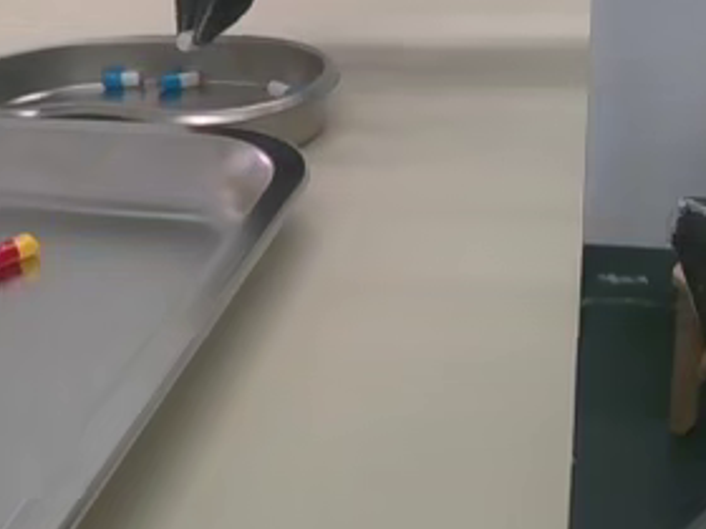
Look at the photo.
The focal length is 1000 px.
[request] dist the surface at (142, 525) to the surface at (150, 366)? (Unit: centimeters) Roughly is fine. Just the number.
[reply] 3
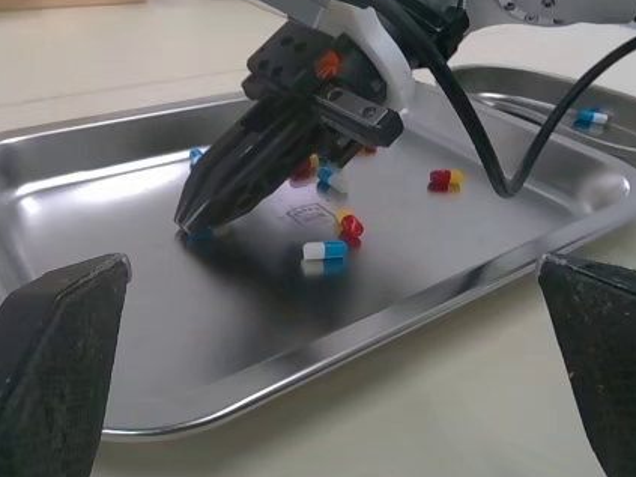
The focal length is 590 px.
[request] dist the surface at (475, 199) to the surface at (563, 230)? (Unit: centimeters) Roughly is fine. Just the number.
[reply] 7
